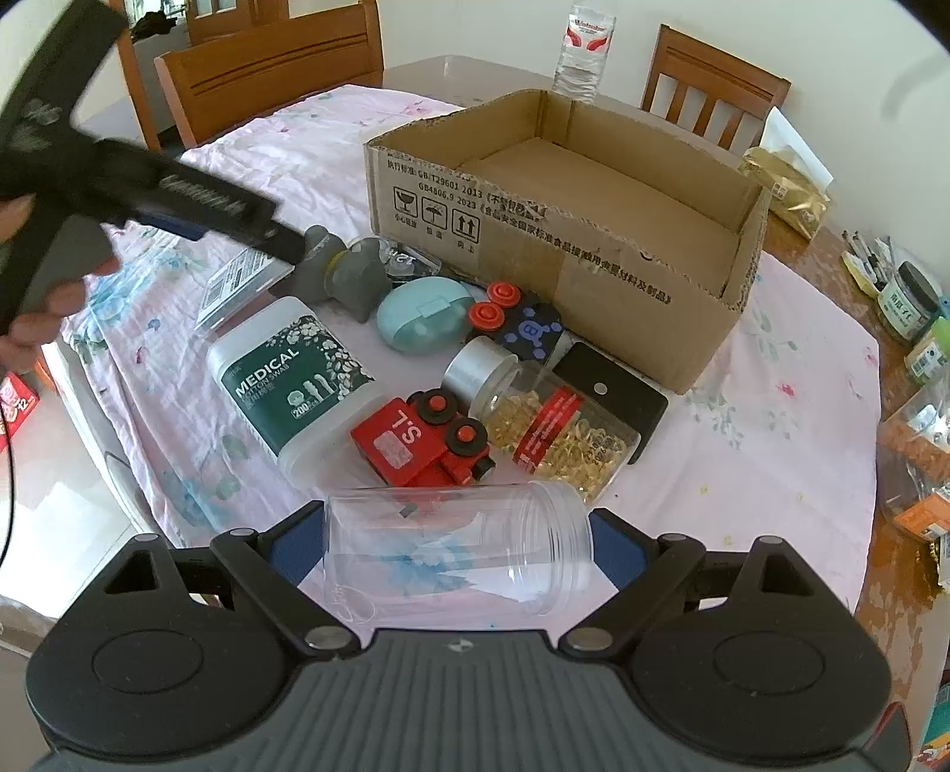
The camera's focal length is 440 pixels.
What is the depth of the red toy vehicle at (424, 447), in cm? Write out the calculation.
Actual size ~ 4.6 cm
Edge pixels: (383, 479), (466, 417)
Size in pixels = sqrt((466 - 383)**2 + (479 - 417)**2) = 104 px
Depth = focal length * actual size / size in pixels = 440 * 4.6 / 104 = 19.5 cm
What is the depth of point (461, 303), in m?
0.250
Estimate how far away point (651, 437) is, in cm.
23.4
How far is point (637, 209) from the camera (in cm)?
34.8
